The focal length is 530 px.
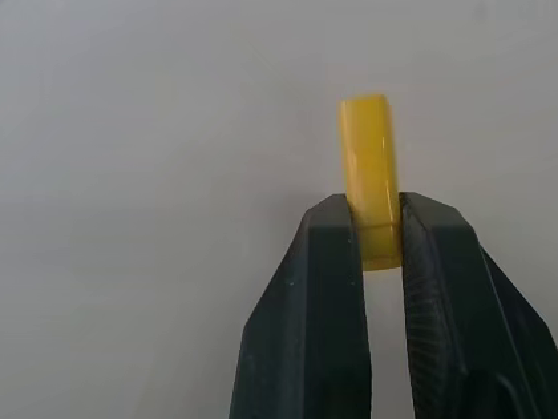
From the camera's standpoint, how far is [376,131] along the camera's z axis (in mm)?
93

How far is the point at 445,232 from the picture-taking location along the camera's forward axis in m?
0.075

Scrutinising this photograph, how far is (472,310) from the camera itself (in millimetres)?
64

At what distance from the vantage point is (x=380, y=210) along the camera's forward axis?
3.57 inches

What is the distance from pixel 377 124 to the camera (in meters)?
0.093

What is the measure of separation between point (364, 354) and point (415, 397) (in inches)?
0.92

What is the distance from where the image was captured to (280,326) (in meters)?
0.067

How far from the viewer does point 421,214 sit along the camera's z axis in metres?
0.083

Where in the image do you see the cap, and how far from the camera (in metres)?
(368, 165), 0.092 metres

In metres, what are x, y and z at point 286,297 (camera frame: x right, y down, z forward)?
(0.001, 0.011, 0.070)

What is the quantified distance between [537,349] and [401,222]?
0.033 metres

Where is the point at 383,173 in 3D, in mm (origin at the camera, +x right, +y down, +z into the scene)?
(18, -6, 92)

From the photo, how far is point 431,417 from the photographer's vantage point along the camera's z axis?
68mm
